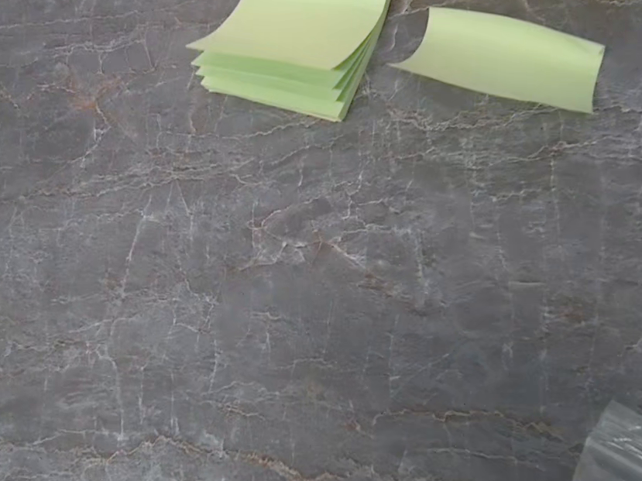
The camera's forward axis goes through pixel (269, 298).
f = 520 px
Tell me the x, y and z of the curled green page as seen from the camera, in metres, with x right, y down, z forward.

(0.093, -0.093, 0.232)

